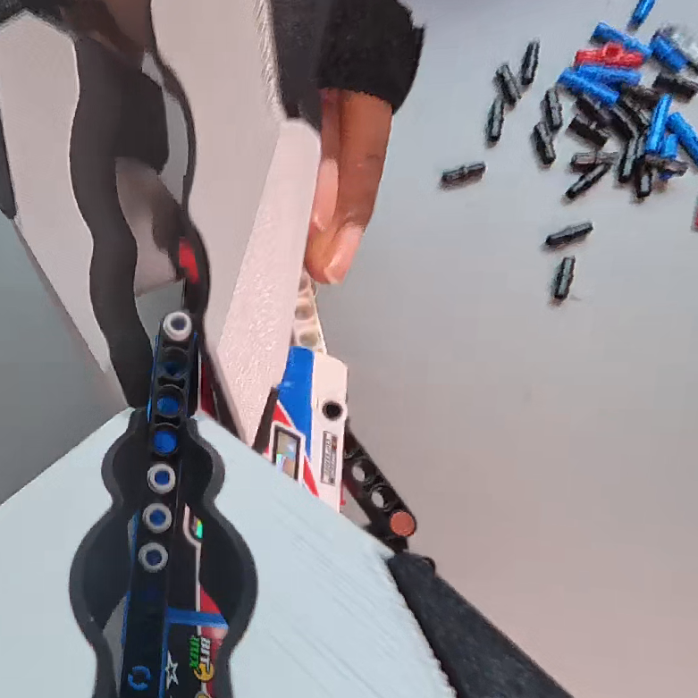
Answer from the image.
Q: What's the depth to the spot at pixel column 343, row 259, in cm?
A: roughly 18.5 centimetres
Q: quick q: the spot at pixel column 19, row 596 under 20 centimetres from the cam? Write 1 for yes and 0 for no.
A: 1
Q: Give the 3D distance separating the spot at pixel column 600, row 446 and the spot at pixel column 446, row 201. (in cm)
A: roughly 11.3 centimetres
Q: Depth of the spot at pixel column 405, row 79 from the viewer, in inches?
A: roughly 7.2 inches
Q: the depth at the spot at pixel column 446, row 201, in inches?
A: roughly 12.7 inches
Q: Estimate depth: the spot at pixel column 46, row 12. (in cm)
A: roughly 17.1 centimetres
